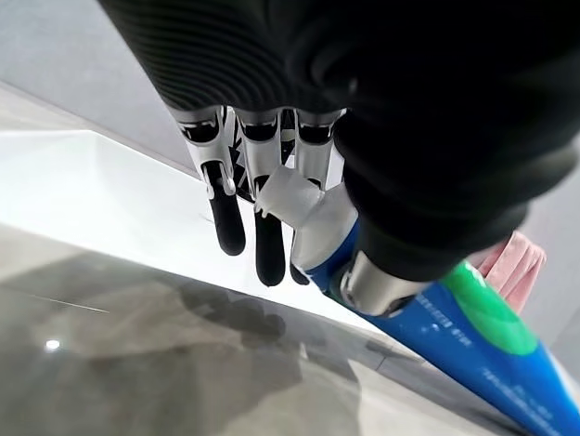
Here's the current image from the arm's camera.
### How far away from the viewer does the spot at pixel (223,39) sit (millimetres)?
67 mm

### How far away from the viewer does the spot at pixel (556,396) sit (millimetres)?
126 mm

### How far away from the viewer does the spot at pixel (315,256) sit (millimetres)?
121 mm

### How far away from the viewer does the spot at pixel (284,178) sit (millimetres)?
115 mm

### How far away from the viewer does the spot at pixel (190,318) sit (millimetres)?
85 mm

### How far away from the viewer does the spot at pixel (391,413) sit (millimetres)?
106 mm

